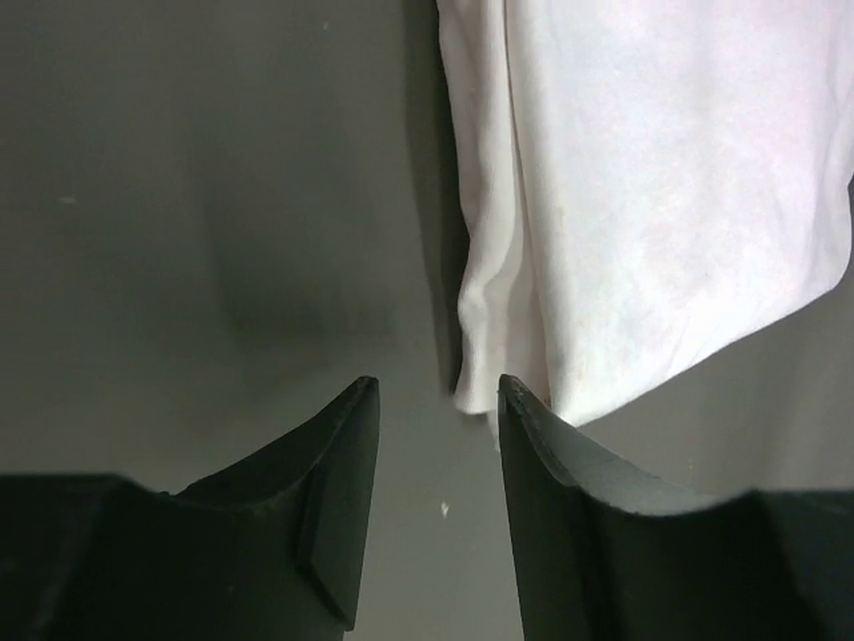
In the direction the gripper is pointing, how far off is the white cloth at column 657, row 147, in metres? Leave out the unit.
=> 0.08
